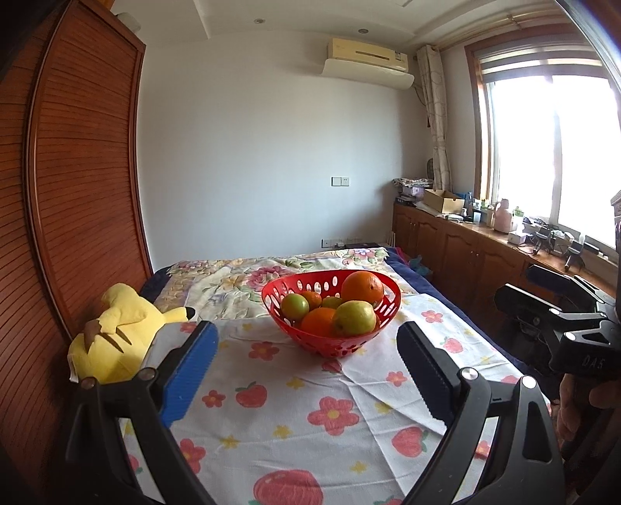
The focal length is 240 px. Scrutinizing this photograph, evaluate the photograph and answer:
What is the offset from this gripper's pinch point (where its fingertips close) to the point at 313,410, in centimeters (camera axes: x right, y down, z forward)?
(0.8, 17.9, 15.5)

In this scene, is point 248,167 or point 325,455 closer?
point 325,455

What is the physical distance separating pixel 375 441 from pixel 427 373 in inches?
9.56

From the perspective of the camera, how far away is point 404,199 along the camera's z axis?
2131mm

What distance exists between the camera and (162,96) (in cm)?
148.9

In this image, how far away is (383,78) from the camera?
166.5 cm

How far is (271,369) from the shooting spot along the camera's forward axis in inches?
14.18

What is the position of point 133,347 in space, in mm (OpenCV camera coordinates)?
(-480, 246, 490)

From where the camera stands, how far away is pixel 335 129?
6.337 ft

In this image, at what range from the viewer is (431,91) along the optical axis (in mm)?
1588

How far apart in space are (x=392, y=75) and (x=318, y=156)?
3.513ft

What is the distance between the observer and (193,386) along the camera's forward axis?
84 millimetres

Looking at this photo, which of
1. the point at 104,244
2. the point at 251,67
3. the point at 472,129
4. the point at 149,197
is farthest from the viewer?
the point at 149,197

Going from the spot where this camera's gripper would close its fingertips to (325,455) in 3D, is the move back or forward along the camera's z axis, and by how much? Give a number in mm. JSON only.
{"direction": "forward", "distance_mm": 85}

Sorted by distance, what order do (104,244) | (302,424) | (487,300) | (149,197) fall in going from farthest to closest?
(149,197), (487,300), (104,244), (302,424)

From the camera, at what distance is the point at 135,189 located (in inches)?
37.64

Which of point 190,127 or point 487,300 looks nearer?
point 487,300

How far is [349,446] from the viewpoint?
0.225 meters

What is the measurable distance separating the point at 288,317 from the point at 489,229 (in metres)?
1.603

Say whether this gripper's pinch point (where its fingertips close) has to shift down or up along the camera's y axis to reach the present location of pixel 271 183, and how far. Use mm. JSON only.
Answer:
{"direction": "up", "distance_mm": 688}

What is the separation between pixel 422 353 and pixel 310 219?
2.162 metres

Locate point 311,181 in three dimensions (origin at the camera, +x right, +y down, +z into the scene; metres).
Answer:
(0.029, -0.684, 2.080)

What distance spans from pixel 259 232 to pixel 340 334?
1.939 metres

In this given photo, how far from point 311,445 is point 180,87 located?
2.467 m

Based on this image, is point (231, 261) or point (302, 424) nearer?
point (302, 424)

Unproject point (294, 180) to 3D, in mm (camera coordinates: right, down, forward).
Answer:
(-130, -687, 2050)

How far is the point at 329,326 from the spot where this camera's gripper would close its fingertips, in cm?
24.5
